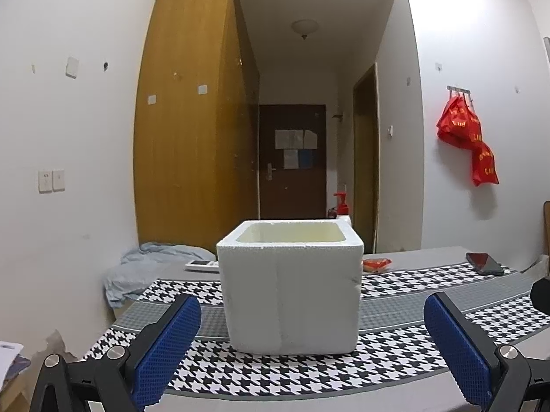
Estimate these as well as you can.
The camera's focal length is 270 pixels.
[request] What would you say the width of the foam box near (291,277) is?
1: 17.3 cm
2: 10.1 cm
[reply] 1
[request] Estimate the distance from the camera to the phone near (485,265).
1: 111.3 cm
2: 60.3 cm
[reply] 2
[request] What is the distance between the camera and the wooden wardrobe near (196,113)?
1: 74.6 cm
2: 146.4 cm
[reply] 2
